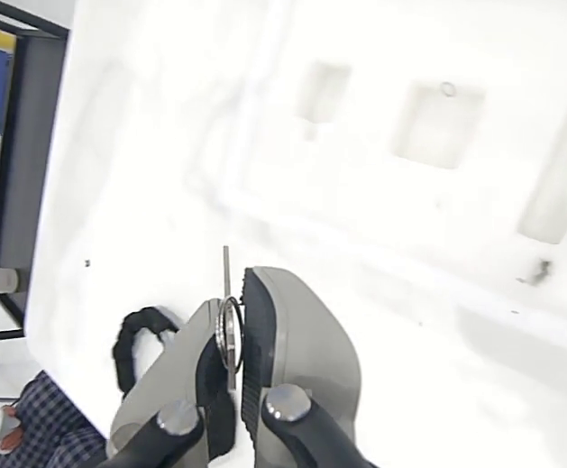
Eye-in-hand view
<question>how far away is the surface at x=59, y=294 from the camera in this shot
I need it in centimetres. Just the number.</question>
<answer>64.6</answer>
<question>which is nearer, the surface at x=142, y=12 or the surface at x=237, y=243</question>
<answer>surface at x=237, y=243</answer>
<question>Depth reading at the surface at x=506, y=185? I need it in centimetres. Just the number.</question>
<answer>27.8</answer>
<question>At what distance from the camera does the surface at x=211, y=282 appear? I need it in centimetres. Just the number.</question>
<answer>45.7</answer>
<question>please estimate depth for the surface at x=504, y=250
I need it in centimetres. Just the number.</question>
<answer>27.2</answer>
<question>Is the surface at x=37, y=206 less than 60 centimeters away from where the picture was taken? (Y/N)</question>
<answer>N</answer>
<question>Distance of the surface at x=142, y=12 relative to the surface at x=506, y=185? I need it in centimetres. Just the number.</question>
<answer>47.9</answer>
